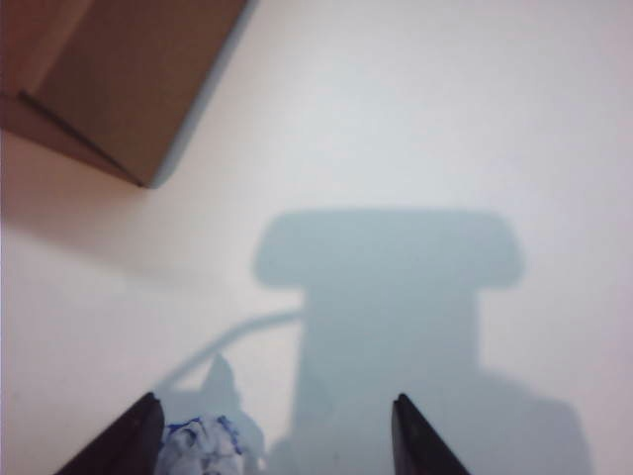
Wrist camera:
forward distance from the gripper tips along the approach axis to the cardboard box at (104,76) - 0.05 m
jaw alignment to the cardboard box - 0.04 m left, then 0.06 m up
